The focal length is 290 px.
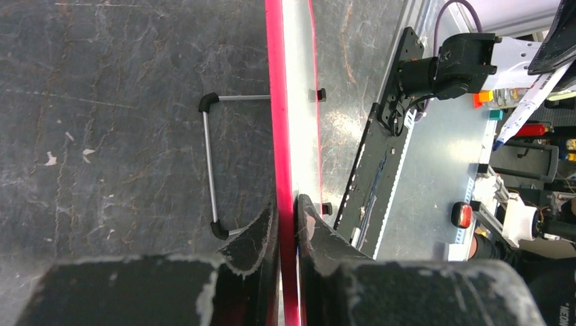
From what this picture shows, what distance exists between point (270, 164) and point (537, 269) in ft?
3.682

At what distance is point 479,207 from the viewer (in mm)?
790

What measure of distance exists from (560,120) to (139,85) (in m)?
4.613

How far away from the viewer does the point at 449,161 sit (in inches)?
27.71

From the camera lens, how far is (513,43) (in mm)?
406

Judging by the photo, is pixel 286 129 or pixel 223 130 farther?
pixel 223 130

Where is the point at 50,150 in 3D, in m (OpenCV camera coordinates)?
(-0.191, -0.011, 0.229)

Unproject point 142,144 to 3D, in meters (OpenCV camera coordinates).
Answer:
(-0.140, -0.018, 0.272)

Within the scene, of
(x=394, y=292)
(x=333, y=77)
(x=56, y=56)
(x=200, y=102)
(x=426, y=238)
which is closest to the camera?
(x=394, y=292)

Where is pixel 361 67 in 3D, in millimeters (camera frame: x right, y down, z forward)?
(111, -155, 472)

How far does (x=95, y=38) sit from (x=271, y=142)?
201mm

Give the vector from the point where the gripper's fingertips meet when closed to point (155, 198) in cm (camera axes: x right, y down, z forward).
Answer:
(-13.0, 1.5, 13.2)

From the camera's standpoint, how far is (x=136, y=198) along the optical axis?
0.271 metres

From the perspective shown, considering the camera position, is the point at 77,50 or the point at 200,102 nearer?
the point at 77,50

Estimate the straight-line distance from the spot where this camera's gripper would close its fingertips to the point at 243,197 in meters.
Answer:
0.205

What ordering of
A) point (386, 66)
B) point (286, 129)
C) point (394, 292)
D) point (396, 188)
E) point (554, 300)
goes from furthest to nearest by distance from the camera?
point (554, 300) → point (396, 188) → point (386, 66) → point (286, 129) → point (394, 292)

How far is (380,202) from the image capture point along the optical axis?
0.524 metres

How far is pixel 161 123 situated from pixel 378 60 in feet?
1.231

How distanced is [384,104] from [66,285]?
1.703 ft

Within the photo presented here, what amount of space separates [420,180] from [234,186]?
1.427ft

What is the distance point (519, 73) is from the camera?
0.400 metres

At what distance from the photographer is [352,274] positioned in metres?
0.035

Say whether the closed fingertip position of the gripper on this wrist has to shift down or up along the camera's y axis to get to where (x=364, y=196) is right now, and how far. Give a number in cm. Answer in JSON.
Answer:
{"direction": "down", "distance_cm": 3.7}

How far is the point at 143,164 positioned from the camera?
0.273 meters

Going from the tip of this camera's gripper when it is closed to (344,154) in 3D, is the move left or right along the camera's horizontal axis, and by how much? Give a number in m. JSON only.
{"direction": "right", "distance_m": 0.083}

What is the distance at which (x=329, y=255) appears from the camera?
7.9 cm

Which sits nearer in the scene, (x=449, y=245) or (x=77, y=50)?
(x=77, y=50)
